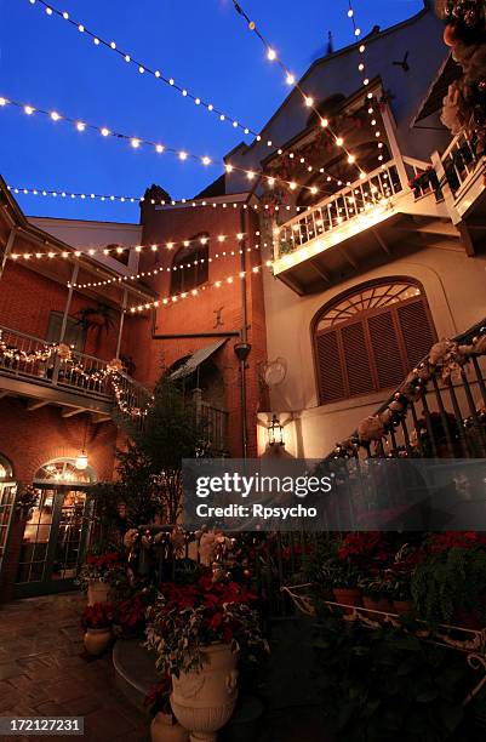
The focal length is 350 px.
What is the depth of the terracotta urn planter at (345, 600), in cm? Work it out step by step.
Edges: (334, 600), (362, 600)
Physical size ≈ 17.0 cm
Size in pixels = 362 − 334 = 28 px
Distance = focal length × physical size / size in pixels = 350 × 17.0 / 28 = 212.5 cm
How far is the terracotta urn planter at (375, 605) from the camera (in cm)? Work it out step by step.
Edges: (363, 602), (391, 606)
Physical size ≈ 16.1 cm
Size in pixels = √((391 − 363)² + (606 − 602)²) = 28 px
Distance = focal length × physical size / size in pixels = 350 × 16.1 / 28 = 201.3 cm
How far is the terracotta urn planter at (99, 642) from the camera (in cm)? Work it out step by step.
Edges: (83, 641), (112, 641)
Physical size ≈ 32.1 cm
Size in pixels = 112 − 83 = 29 px
Distance = focal length × physical size / size in pixels = 350 × 32.1 / 29 = 387.4 cm
